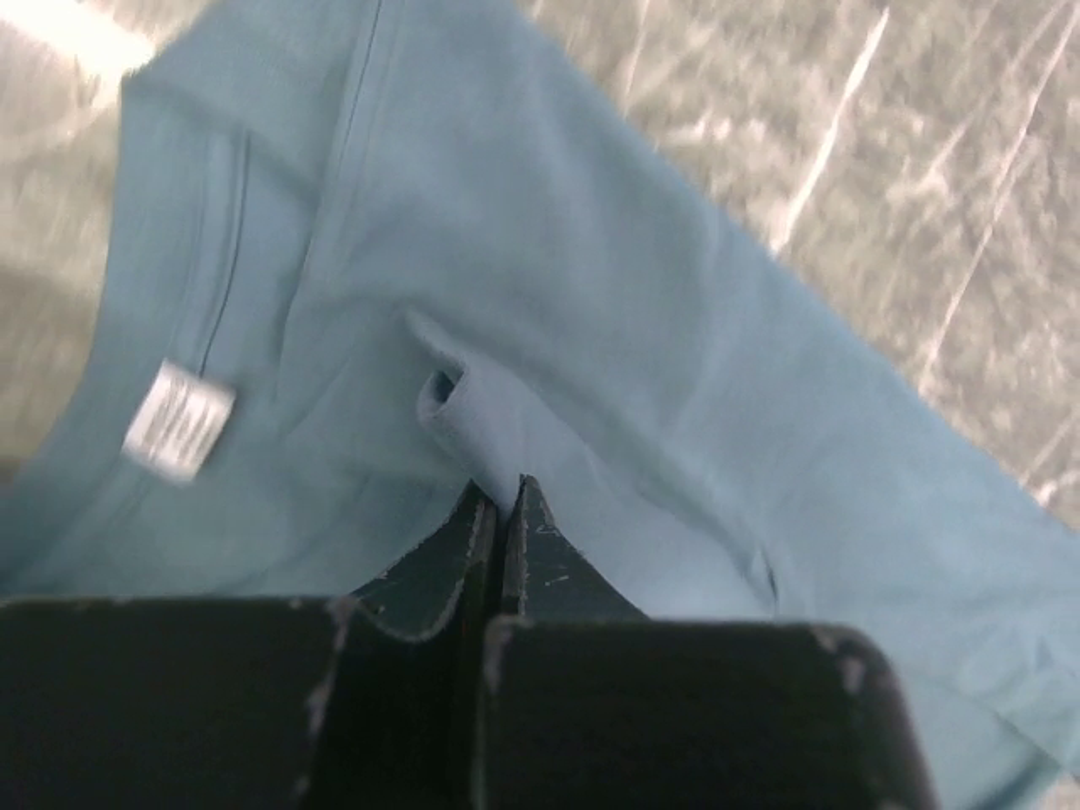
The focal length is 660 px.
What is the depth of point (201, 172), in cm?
17.3
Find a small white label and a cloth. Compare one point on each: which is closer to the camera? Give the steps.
Small white label: pixel (181, 417), depth ≈ 17.5 cm
Cloth: pixel (392, 226), depth ≈ 19.6 cm
Depths: 17.5 < 19.6
Answer: small white label
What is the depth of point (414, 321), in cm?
20.5
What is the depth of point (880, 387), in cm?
29.7
